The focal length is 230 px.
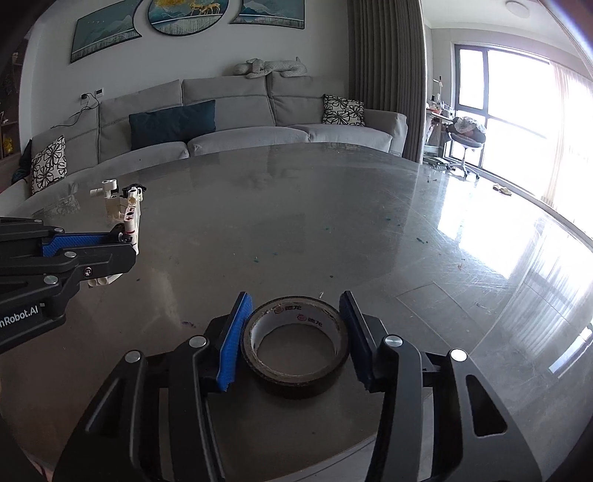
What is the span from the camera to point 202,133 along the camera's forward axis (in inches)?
53.81

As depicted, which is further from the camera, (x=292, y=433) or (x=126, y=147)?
(x=126, y=147)

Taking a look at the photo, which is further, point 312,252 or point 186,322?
point 312,252

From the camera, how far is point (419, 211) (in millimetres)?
255

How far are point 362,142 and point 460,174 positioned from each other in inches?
72.30

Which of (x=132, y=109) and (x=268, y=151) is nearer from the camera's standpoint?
(x=268, y=151)

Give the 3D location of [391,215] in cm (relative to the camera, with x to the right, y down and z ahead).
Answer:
(10.9, -3.2, 24.3)

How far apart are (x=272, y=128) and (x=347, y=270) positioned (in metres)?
1.38

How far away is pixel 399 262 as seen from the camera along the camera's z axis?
17.0 cm

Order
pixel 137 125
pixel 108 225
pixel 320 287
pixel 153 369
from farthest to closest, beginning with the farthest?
pixel 137 125, pixel 108 225, pixel 320 287, pixel 153 369

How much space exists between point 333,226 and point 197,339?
171 millimetres

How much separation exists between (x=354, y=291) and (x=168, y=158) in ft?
4.00

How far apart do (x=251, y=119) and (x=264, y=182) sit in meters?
1.58

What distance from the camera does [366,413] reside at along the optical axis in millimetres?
79

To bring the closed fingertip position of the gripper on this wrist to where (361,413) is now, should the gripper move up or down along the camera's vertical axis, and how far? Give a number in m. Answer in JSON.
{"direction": "down", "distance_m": 0.040}

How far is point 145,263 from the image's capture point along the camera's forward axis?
0.547ft

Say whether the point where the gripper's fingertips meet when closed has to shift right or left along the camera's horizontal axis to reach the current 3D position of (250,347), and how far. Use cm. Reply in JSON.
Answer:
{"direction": "left", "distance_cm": 2.0}

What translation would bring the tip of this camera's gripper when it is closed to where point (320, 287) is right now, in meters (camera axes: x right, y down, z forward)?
(0.015, -0.008, 0.019)

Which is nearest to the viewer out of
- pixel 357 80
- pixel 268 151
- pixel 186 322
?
pixel 186 322

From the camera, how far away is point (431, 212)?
0.26m

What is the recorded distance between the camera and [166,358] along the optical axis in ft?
0.21

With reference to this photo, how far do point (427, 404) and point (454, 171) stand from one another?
3.21m

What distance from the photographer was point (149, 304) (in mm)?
129

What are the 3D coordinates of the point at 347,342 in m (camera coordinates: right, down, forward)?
(0.021, 0.040, 0.086)

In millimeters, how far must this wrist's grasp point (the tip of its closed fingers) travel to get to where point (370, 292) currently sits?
51

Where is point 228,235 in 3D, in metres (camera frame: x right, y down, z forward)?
(-0.062, -0.008, 0.204)

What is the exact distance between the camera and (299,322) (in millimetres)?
111
